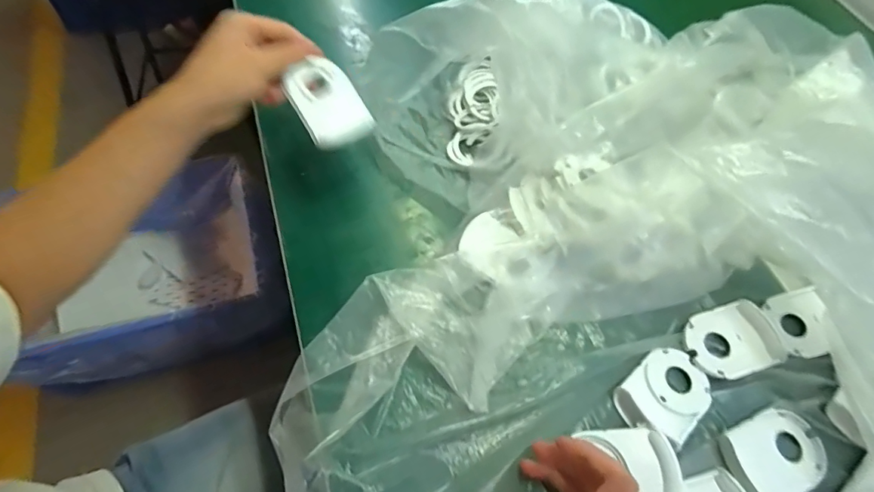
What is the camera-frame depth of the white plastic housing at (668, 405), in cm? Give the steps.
Edges: (684, 351), (630, 426)
Real size across the line of sight ~ 7.3 cm
Apparent size = sqrt((684 - 630)**2 + (426 - 351)**2) = 92 px
Focal length ~ 470 px
Distance = focal length * real size / apparent size = 470 * 7.3 / 92 = 37.3 cm
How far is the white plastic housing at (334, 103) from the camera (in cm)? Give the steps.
Edges: (302, 60), (352, 143)
Real size across the line of sight ~ 8.8 cm
Apparent size = sqrt((352 - 302)**2 + (143 - 60)**2) = 97 px
Distance = focal length * real size / apparent size = 470 * 8.8 / 97 = 42.6 cm
